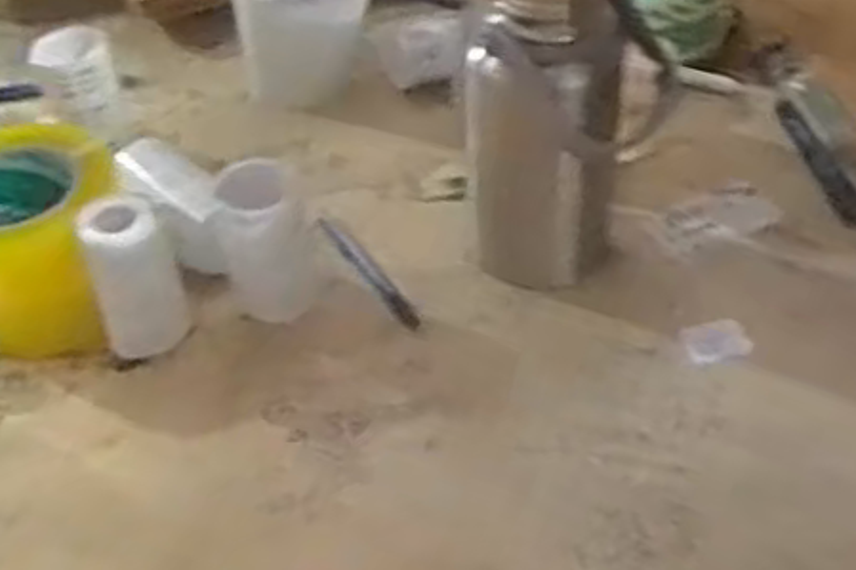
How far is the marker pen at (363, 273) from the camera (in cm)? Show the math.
Edge pixels: (322, 217), (420, 328)
Actual span across the line of sight ≈ 9.7 cm
Apparent span = sqrt((420 - 322)^2 + (328 - 217)^2) = 148 px
Focal length ≈ 1170 px
Depth = focal length * actual span / apparent span = 1170 * 9.7 / 148 = 76.7 cm
